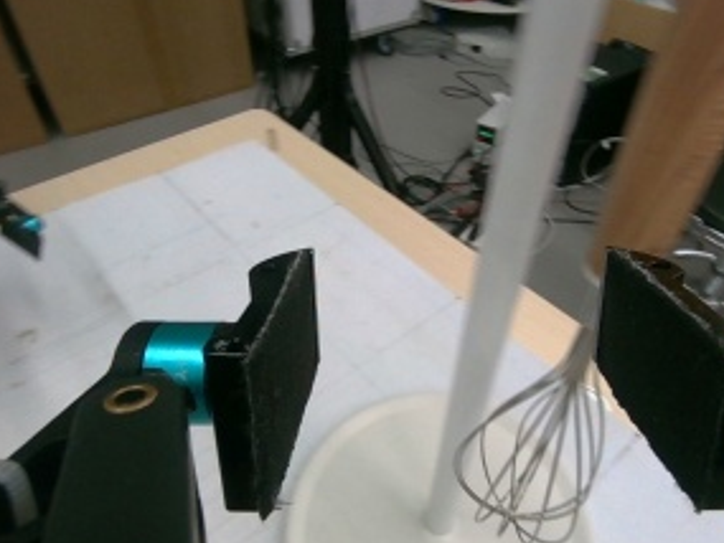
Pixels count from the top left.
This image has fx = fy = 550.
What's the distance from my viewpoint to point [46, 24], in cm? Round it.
I'd say 172 centimeters.
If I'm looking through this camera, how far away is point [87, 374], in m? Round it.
Roughly 0.49 meters from the viewpoint.
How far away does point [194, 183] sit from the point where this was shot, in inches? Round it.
27 inches from the camera.
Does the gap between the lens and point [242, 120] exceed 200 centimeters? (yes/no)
no
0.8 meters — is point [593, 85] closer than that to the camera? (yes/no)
no
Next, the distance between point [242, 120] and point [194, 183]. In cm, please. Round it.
Straight line: 20 centimeters.
